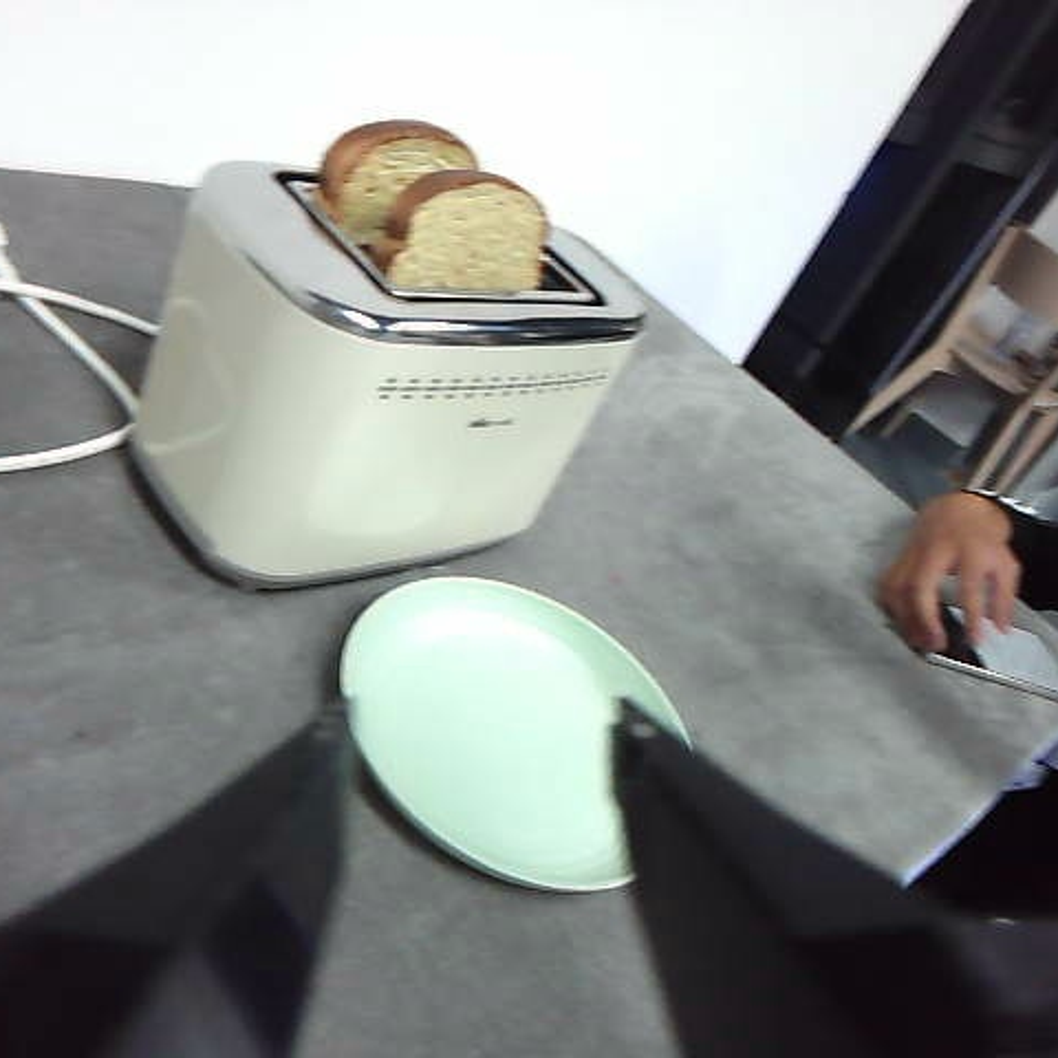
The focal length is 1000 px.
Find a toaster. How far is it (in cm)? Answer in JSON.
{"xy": [338, 424], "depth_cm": 46.5}
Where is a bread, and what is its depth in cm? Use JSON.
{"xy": [463, 230], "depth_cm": 49.3}
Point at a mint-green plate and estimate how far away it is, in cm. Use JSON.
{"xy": [479, 684], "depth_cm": 54.1}
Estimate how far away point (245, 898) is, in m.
0.087
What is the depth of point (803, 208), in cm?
160.3
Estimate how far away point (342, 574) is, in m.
0.556
